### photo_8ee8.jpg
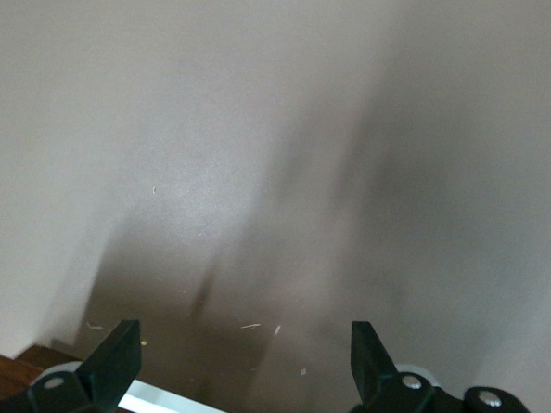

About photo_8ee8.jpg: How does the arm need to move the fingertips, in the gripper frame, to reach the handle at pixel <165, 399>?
left by 8.2 centimeters, down by 13.4 centimeters and forward by 14.2 centimeters
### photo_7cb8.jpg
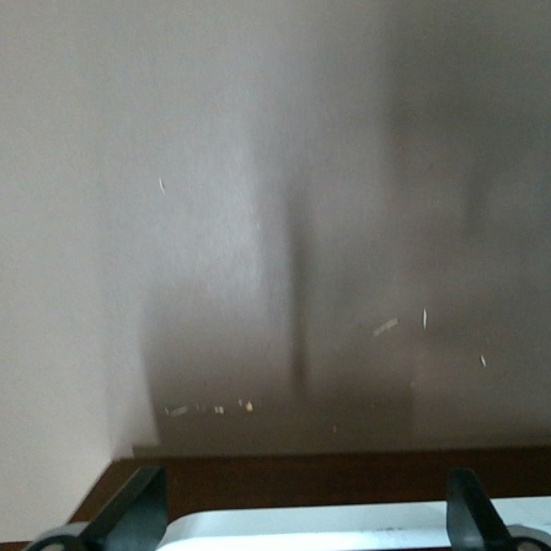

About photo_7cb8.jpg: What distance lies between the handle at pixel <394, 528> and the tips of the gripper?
about 3.3 centimeters
